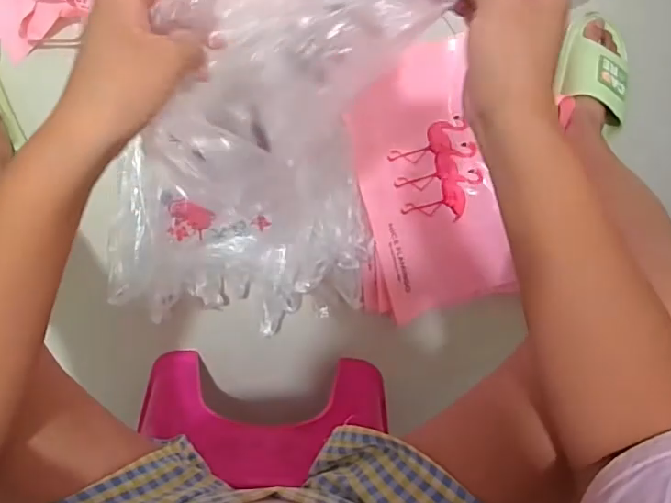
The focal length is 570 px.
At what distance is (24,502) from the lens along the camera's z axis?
12.69 inches

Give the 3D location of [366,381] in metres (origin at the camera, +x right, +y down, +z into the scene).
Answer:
(0.046, 0.182, 0.773)

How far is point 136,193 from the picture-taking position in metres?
0.614

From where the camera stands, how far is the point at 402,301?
2.509ft

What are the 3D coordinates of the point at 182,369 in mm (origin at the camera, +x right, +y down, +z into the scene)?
(-198, 162, 725)

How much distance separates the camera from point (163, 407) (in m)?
0.667

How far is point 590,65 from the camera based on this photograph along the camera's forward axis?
676 mm

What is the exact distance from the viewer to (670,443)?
247 millimetres

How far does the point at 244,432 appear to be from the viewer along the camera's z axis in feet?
1.997

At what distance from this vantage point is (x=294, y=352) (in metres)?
0.795

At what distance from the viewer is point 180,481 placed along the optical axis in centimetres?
44.4
